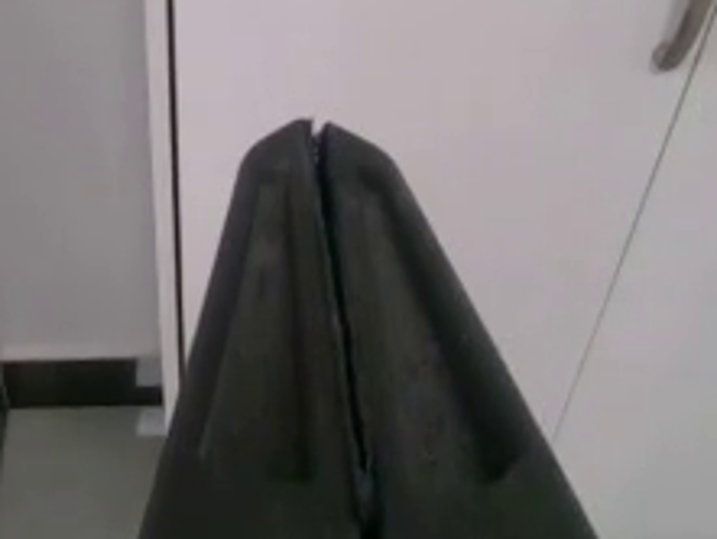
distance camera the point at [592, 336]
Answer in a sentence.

The camera is separated from the point at [592, 336] by 62.6 cm.

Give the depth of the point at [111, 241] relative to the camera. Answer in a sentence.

The camera sees the point at [111, 241] at a depth of 87.2 cm.

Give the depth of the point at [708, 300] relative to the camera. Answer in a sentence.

The point at [708, 300] appears at a camera distance of 61.7 cm.

